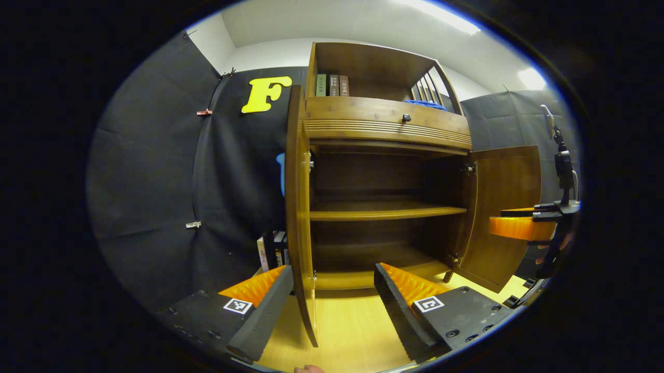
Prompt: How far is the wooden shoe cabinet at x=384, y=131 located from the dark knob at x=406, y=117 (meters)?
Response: approx. 0.088 m

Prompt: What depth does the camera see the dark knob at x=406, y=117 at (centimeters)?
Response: approx. 39.5 cm

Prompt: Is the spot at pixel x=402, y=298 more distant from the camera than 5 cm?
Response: yes

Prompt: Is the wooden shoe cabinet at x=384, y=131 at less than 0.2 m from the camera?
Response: no

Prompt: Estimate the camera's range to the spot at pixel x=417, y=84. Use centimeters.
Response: approx. 69.1 cm

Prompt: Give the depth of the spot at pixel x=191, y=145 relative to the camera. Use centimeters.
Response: approx. 63.1 cm

